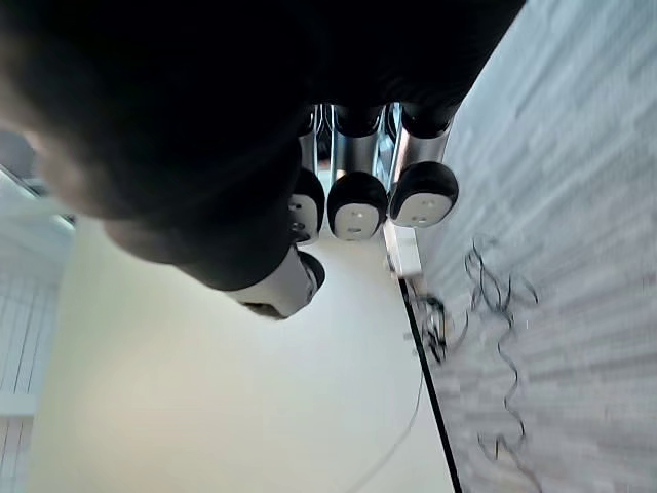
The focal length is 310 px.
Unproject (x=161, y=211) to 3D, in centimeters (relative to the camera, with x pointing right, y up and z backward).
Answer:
(-3.3, 1.0, -6.4)

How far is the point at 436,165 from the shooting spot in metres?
0.115

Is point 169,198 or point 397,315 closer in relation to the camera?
point 169,198

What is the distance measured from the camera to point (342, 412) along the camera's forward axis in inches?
65.38

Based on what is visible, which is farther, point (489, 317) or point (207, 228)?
point (489, 317)

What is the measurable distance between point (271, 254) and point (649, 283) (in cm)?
86.8

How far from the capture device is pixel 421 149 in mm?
117

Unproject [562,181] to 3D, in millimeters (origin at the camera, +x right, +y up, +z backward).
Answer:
(627, 201, -802)

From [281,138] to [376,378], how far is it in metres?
1.846

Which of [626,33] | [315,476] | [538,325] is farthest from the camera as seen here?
[315,476]

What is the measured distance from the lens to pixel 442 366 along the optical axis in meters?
1.593

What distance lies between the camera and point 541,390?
0.949 meters

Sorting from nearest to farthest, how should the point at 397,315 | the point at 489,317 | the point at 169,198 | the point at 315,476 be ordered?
1. the point at 169,198
2. the point at 489,317
3. the point at 315,476
4. the point at 397,315

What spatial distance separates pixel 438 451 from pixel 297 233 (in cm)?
186.0

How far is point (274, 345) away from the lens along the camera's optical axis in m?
1.803

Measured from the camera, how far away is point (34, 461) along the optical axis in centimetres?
155.2

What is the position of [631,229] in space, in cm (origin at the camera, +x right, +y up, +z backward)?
(65.5, 6.1, -64.2)

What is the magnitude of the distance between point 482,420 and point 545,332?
58.1 centimetres

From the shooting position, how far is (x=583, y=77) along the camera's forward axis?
0.701m

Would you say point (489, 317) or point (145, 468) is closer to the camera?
point (489, 317)

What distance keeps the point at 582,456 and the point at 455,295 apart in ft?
2.282

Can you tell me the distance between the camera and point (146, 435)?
1604 mm

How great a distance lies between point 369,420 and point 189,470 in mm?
937
